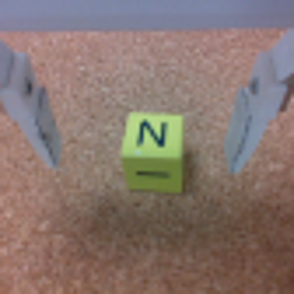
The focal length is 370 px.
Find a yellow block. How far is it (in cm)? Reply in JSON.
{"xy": [152, 155], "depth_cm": 20.8}
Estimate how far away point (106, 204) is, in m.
0.232
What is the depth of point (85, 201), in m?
0.235
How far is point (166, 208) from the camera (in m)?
0.227
